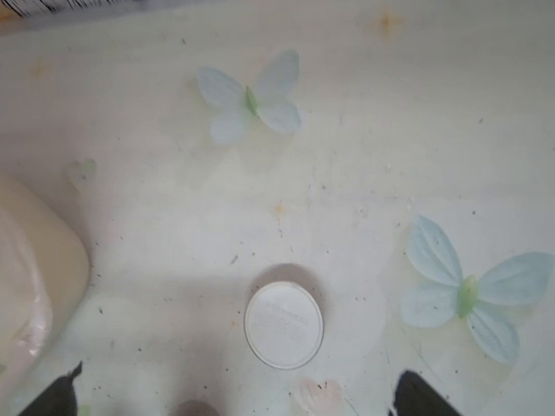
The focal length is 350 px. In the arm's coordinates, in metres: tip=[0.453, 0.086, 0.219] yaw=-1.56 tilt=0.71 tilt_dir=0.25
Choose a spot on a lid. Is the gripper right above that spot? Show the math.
Lid: at (285, 327)
Where the gripper would land: (282, 312)
Offset right in the image ≈ 0.002 m
Offset up in the image ≈ -0.010 m
Image right, in the arm's axes = (cos(yaw), sin(yaw)) = (cos(-1.56), sin(-1.56)) = (0.011, -1.000)
Image up, in the arm's axes = (-sin(yaw), cos(yaw)) = (1.000, 0.011)
Move = offset right * image right + offset up * image up = 0.002 * (0.011, -1.000) + (-0.010) * (1.000, 0.011) = (-0.010, -0.002) m
Target = tip + move = (0.453, 0.086) + (-0.010, -0.002) = (0.443, 0.084) m
Length of the move = sqrt((-0.010)^2 + (-0.002)^2) = 0.010 m
Lined up (within 0.02 m)? 0.010 < 0.02, so yes
